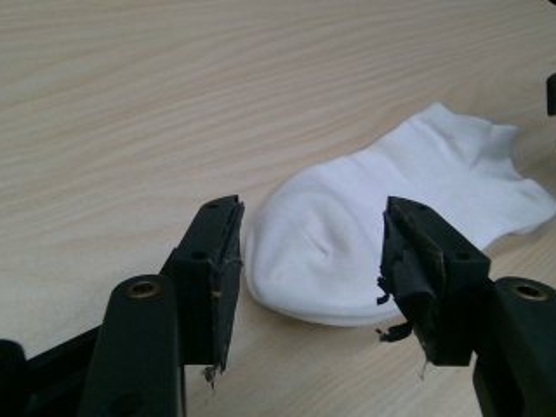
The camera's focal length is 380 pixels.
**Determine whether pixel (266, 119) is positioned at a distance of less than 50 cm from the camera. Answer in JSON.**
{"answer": true}

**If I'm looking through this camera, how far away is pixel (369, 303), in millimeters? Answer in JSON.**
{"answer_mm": 142}

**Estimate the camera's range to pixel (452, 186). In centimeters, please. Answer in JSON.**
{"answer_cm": 20.2}

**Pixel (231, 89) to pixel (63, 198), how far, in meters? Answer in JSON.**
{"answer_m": 0.113}

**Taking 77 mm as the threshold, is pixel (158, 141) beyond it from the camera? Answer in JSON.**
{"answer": true}

